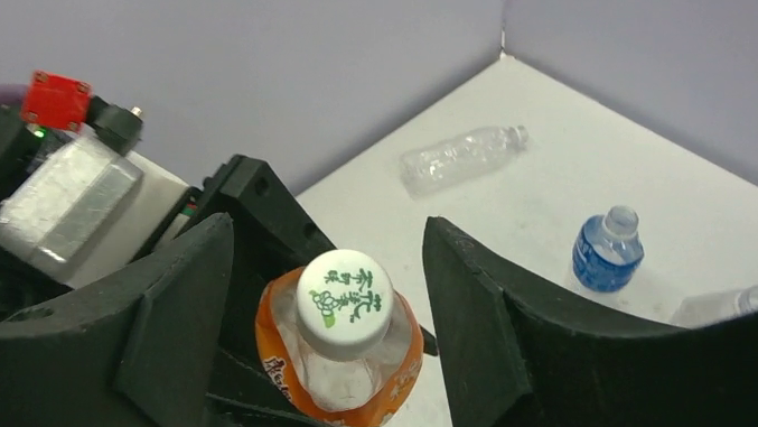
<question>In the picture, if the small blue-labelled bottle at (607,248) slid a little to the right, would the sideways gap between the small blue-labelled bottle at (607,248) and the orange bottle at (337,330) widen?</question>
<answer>Yes.</answer>
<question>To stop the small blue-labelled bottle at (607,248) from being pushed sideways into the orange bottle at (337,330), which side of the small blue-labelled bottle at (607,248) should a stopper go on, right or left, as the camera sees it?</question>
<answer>Left.</answer>
